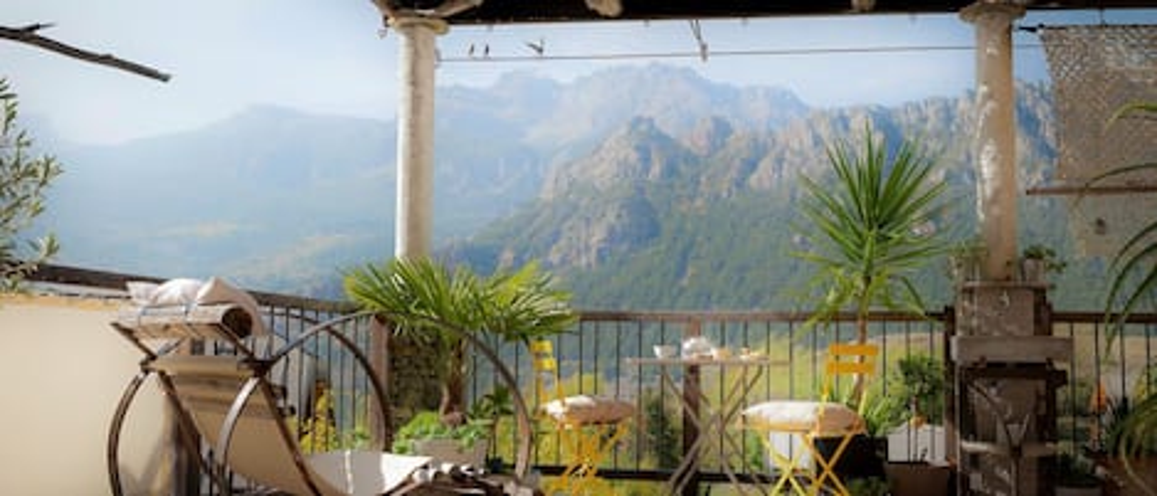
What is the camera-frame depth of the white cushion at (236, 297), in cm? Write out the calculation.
Edges: (198, 289), (266, 326)
Actual span across the view ≈ 21.1 cm
Span in pixels = √((266 − 198)² + (326 − 289)²) = 77 px
Focal length ≈ 1160 px
Distance from the camera = focal length × actual span / span in pixels = 1160 × 21.1 / 77 = 317.9 cm
